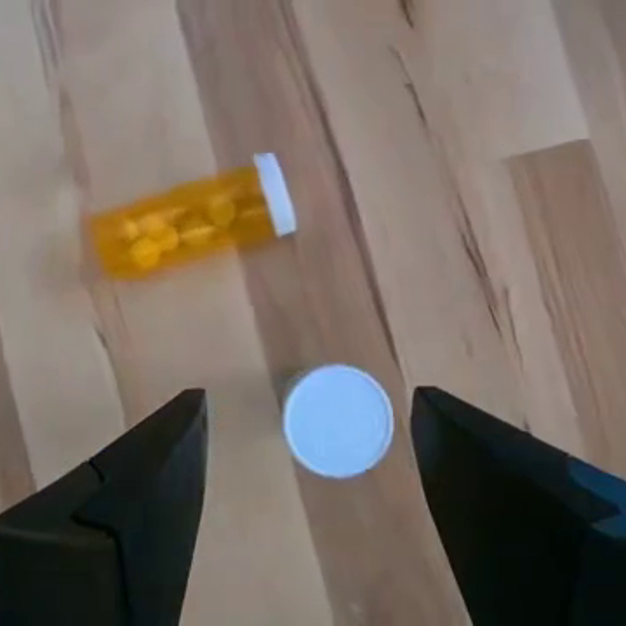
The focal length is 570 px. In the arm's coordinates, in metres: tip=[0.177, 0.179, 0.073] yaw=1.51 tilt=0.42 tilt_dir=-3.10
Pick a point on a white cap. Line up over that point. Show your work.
White cap: pixel (339, 419)
Where the gripper would land: (314, 397)
Offset right in the image ≈ 0.006 m
Offset up in the image ≈ -0.006 m
Image right, in the arm's axes = (cos(yaw), sin(yaw)) = (cos(1.51), sin(1.51)) = (0.061, 0.998)
Image up, in the arm's axes = (-sin(yaw), cos(yaw)) = (-0.998, 0.061)
Move = offset right × image right + offset up × image up = 0.006 × (0.061, 0.998) + (-0.006) × (-0.998, 0.061) = (0.006, 0.006) m
Goal = tip + move = (0.177, 0.179) + (0.006, 0.006) = (0.183, 0.185) m
Distance to move = √(0.006² + 0.006²) = 0.008 m
Lined up already (within 0.02 m)? 0.008 < 0.02, so yes
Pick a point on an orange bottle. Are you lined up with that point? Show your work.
Orange bottle: pixel (193, 219)
Where the gripper would land: (314, 397)
Offset right in the image ≈ -0.037 m
Offset up in the image ≈ 0.055 m
Image right, in the arm's axes = (cos(yaw), sin(yaw)) = (cos(1.51), sin(1.51)) = (0.061, 0.998)
Image up, in the arm's axes = (-sin(yaw), cos(yaw)) = (-0.998, 0.061)
Move = offset right × image right + offset up × image up = -0.037 × (0.061, 0.998) + 0.055 × (-0.998, 0.061) = (-0.057, -0.034) m
Goal = tip + move = (0.177, 0.179) + (-0.057, -0.034) = (0.120, 0.145) m
Distance to move = √((-0.057)² + (-0.034)²) = 0.066 m
Lined up (within 0.02 m)? 0.066 ≥ 0.02, so no
